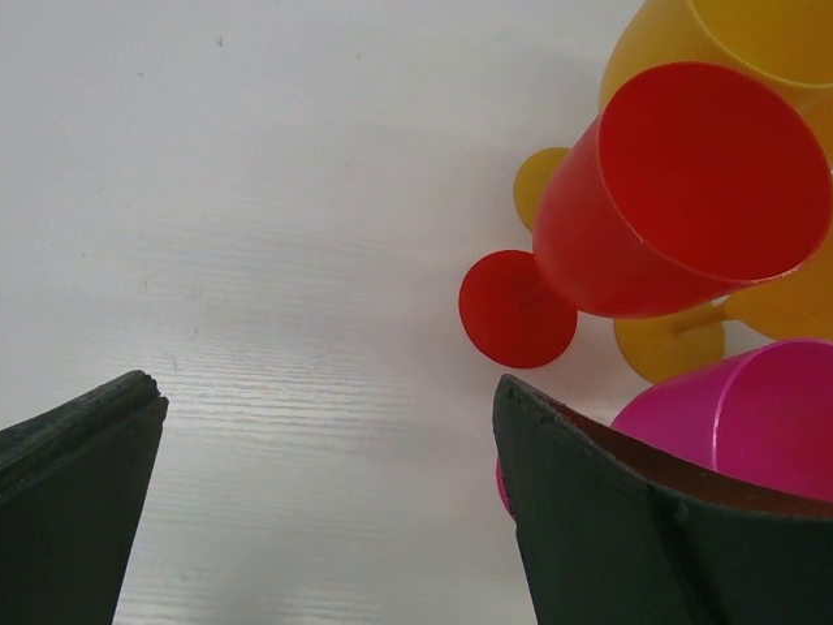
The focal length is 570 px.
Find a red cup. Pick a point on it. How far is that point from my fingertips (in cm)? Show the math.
Where the fingertips would meet: pixel (324, 381), depth ≈ 14.9 cm
Red cup: pixel (685, 211), depth ≈ 22.1 cm
Forward = object depth - fingertip depth = 22.1 - 14.9 = 7.2 cm
Right of the fingertips ≈ 14.0 cm
Down from the fingertips ≈ -5.9 cm
Distance = sqrt(forward^2 + right^2 + down^2) = sqrt(7.2^2 + 14.0^2 + (-5.9)^2) = 16.8 cm
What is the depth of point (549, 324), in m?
0.342
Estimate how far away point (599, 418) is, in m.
0.334
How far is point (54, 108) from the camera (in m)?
0.339
